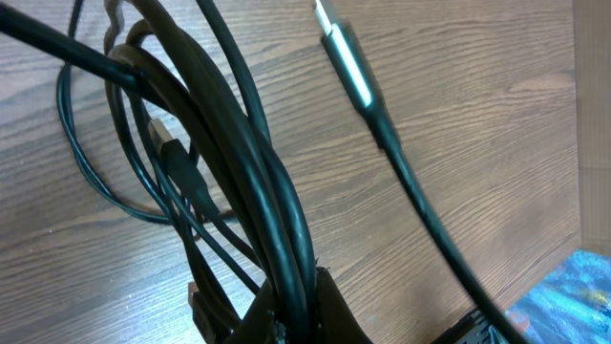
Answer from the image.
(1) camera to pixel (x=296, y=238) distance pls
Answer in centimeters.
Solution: 8.0 cm.
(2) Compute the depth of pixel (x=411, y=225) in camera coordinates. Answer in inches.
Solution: 18.3 in.
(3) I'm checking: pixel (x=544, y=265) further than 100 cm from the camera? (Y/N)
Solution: N.
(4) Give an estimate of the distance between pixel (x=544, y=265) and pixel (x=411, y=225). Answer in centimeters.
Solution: 44.5 cm.
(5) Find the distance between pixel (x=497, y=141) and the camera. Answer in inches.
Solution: 21.8 in.
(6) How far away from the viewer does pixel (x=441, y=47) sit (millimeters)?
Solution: 462 mm.
